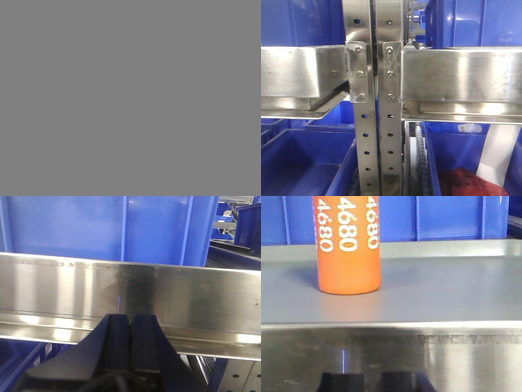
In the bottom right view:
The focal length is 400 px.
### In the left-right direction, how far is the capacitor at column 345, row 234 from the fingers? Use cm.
left: 1.3 cm

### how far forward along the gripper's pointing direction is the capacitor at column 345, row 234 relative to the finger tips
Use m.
approx. 0.161 m

